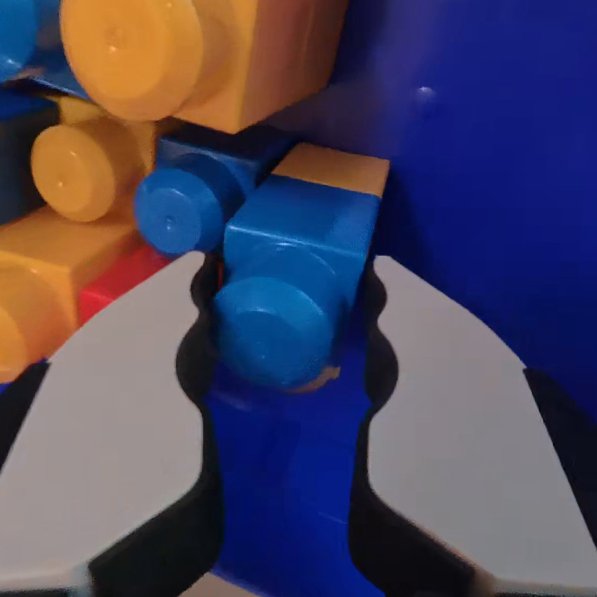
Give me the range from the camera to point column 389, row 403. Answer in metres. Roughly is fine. About 0.09 metres.
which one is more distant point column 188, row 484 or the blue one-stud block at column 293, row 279 The blue one-stud block at column 293, row 279.
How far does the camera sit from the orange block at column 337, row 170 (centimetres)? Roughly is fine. About 16 centimetres.
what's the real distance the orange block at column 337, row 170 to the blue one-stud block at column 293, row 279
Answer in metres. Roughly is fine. About 0.06 metres.
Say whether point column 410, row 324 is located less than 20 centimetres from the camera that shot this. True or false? True.
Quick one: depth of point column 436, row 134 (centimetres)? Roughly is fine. About 18 centimetres.
